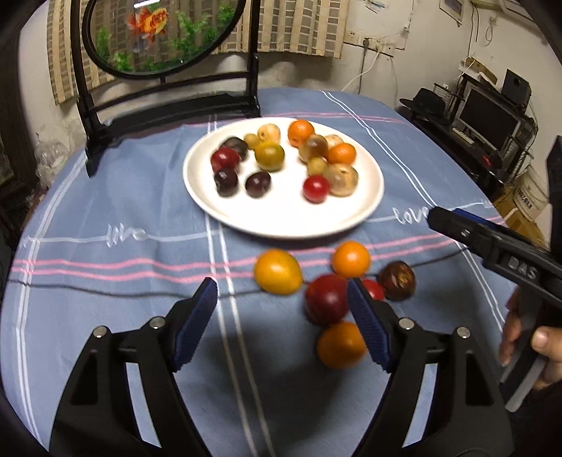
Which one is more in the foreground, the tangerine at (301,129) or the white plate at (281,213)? The white plate is the nearer one.
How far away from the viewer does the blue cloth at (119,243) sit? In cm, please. 19.0 cm or so.
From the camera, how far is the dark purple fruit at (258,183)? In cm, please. It's about 23.6 cm away.
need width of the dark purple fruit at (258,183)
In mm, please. Something like 33 mm.
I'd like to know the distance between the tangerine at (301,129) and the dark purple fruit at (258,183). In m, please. It's about 0.132 m.
